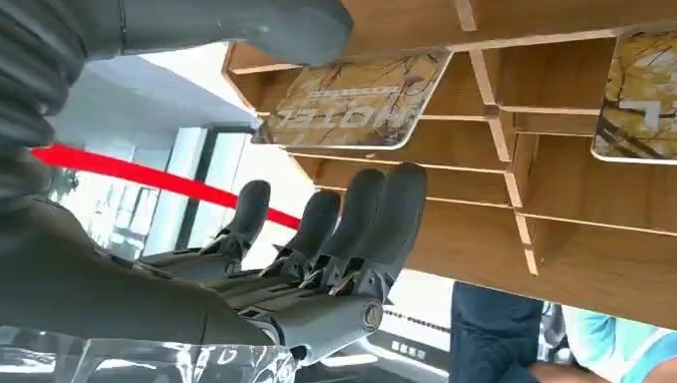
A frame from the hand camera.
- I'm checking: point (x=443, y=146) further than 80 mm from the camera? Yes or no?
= Yes
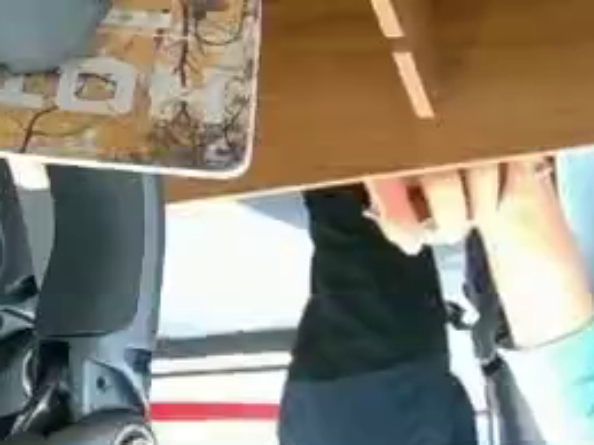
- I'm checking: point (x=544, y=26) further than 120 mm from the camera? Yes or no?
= Yes
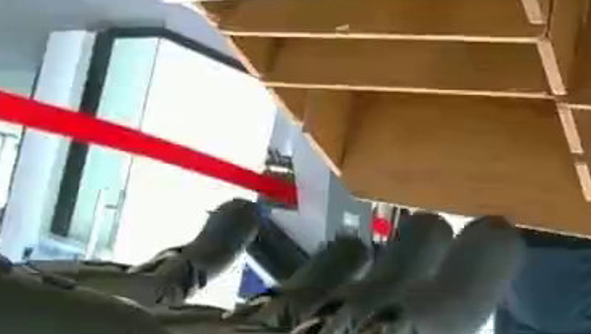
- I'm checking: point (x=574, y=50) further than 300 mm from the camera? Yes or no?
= No
